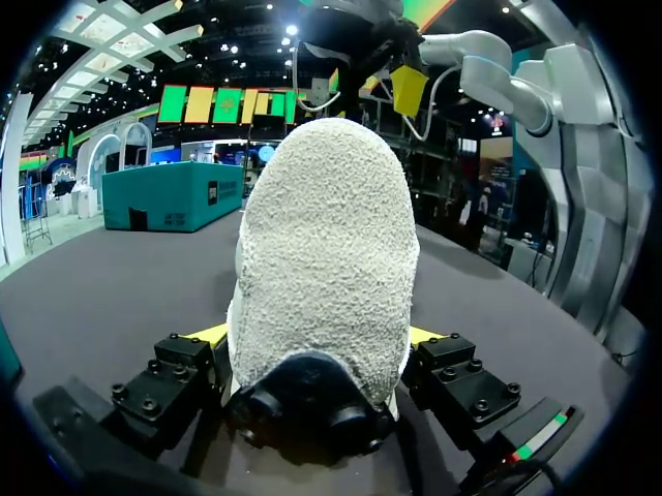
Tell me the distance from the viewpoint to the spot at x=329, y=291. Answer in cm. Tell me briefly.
About 6.1 centimeters from the camera.

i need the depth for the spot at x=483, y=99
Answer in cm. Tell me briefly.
Depth: 30.3 centimeters.

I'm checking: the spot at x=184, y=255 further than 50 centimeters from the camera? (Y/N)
N.

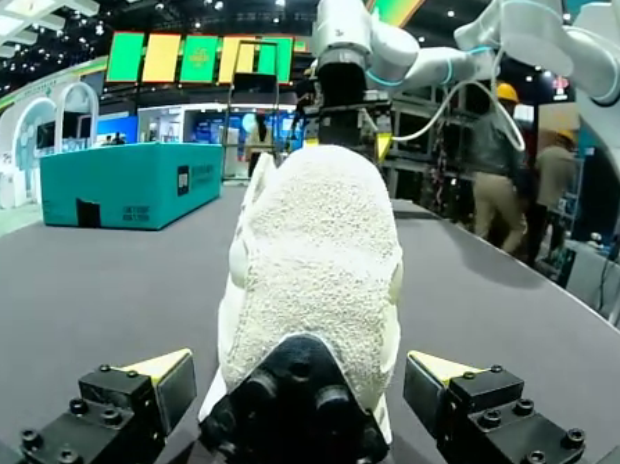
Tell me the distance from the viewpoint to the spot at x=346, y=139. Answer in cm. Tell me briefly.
About 42.9 centimeters from the camera.

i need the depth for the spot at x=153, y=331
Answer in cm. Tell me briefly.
Depth: 18.3 centimeters.

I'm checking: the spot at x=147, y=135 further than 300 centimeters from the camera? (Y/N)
Y.

